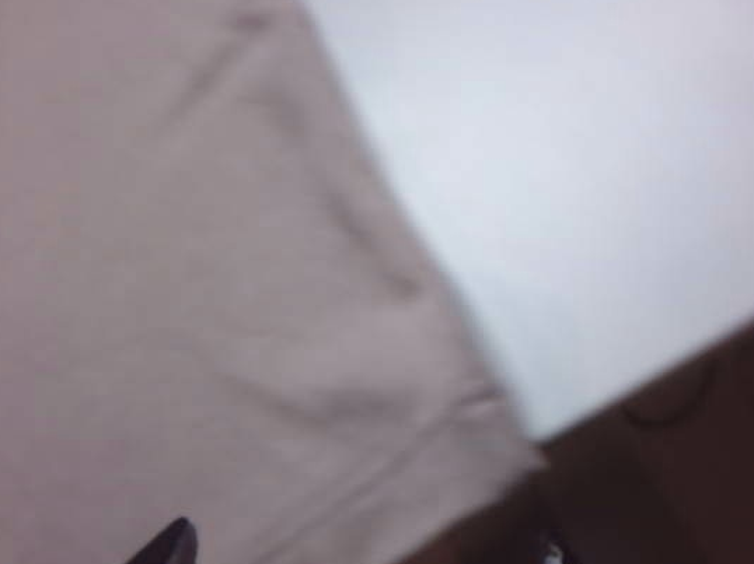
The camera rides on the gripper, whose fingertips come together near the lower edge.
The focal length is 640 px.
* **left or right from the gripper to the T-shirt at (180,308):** left
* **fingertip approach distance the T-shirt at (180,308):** 4.7 in
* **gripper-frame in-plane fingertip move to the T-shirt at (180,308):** 3.0 in to the left; 1.4 in down
